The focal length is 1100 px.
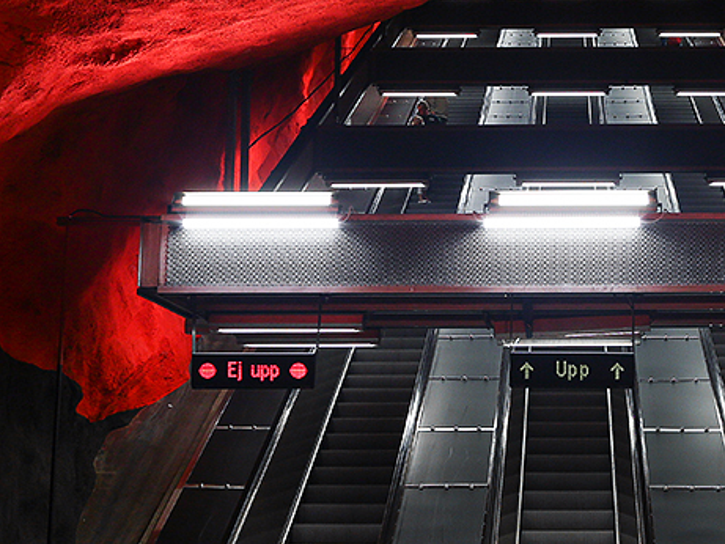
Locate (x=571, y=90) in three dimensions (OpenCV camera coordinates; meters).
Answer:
(2.59, -2.24, 13.30)

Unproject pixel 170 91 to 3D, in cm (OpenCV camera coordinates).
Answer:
(-174, -170, 1081)

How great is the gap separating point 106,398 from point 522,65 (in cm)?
608

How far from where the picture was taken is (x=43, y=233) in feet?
32.6

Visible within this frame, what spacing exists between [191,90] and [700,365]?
6170 millimetres

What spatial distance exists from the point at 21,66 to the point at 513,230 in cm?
376

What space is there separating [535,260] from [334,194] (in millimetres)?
1685

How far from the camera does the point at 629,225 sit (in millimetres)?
8720

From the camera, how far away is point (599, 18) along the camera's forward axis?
1710 centimetres

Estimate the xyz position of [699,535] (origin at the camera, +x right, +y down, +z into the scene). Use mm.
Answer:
(2886, 2264, 9150)

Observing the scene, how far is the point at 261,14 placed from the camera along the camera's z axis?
25.9ft

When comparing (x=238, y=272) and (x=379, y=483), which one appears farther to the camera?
(x=379, y=483)

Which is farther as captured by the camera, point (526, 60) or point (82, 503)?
point (526, 60)

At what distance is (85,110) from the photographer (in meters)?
9.62

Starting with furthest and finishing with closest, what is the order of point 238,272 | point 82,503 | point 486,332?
1. point 486,332
2. point 82,503
3. point 238,272

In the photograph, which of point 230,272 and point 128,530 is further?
point 128,530

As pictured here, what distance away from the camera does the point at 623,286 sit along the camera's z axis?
8.60 m

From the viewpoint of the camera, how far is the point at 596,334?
10900 millimetres

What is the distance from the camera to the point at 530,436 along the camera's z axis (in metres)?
12.0

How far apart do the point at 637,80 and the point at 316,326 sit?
5605mm

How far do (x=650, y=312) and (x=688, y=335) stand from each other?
3.30 m

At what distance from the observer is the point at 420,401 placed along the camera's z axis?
1199cm

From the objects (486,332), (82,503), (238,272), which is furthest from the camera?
(486,332)
